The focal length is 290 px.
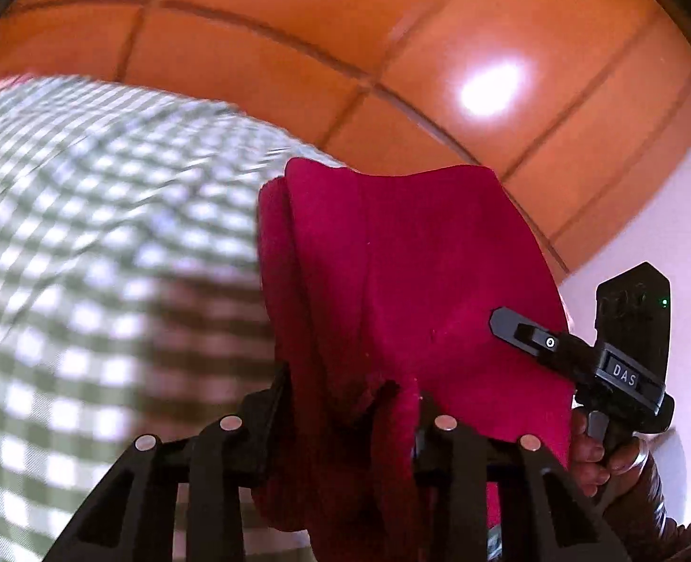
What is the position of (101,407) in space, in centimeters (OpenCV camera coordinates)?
(-11.6, 5.9, 9.2)

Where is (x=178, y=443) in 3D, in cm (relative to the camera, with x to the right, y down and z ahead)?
(-5.1, 4.9, 6.9)

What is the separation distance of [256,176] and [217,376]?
203 millimetres

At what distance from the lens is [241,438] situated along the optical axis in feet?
0.232

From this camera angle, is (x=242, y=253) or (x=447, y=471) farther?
(x=242, y=253)

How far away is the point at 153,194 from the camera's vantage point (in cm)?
19.0

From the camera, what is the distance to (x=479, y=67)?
0.383m

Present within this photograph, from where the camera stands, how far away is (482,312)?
17.3 cm

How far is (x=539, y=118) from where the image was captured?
462mm

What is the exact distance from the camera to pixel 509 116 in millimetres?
463

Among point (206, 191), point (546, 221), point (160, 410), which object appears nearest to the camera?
point (160, 410)

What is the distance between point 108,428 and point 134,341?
5.1 centimetres

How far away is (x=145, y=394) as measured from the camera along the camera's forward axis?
0.367 ft

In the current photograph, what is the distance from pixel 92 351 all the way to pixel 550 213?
99.8 cm

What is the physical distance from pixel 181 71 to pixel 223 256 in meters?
0.369

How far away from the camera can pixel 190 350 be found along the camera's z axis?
0.471 ft

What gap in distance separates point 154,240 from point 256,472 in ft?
0.559

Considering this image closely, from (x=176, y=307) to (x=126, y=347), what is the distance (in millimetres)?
42

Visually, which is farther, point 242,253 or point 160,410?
point 242,253

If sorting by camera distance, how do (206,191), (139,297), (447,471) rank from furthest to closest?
(206,191), (139,297), (447,471)

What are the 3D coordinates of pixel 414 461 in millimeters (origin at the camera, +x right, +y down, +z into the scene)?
(19, 48, 66)

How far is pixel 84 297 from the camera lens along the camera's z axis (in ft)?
0.370

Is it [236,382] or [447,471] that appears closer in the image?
[447,471]
